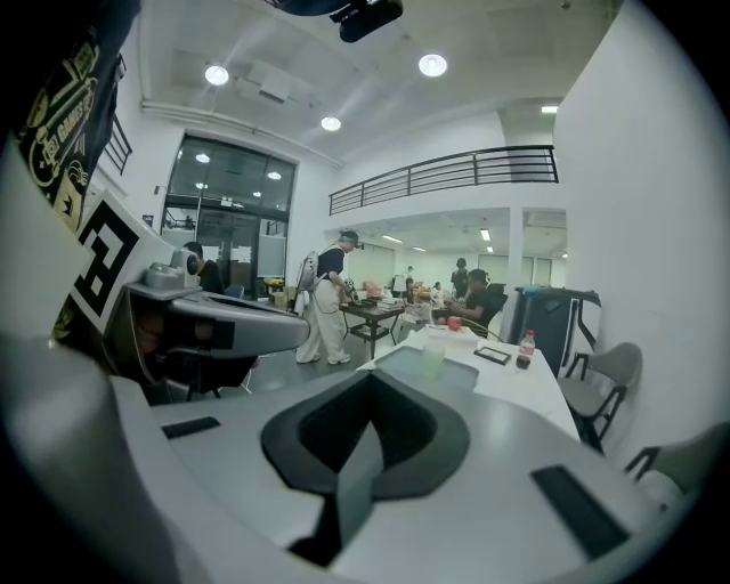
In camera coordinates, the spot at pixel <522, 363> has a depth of 1.8 feet.
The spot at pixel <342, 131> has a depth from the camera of 13.3 feet.
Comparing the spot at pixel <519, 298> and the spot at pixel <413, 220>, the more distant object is the spot at pixel <413, 220>.
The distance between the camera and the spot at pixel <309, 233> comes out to 18.5 feet.
